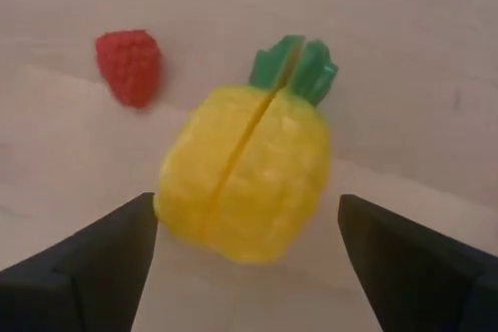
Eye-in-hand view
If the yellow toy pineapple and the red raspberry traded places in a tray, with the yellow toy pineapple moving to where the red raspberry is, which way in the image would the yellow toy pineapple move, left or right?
left
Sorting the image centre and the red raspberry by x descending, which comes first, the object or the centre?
the centre
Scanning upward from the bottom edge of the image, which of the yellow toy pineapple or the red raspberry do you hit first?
the yellow toy pineapple
